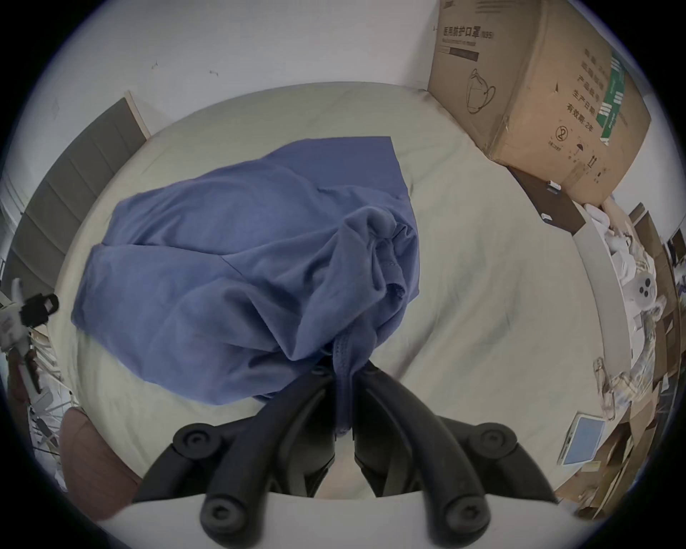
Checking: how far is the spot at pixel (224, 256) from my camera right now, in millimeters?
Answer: I'd say 184 mm.
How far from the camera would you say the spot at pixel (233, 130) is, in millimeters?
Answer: Its depth is about 360 mm.
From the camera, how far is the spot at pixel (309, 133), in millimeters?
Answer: Close to 312 mm.
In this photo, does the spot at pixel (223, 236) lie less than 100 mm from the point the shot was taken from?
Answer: no
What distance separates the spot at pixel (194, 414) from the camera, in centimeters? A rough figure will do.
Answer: 13 cm, roughly.
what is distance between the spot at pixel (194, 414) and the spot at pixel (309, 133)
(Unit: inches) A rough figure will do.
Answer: Close to 17 in.
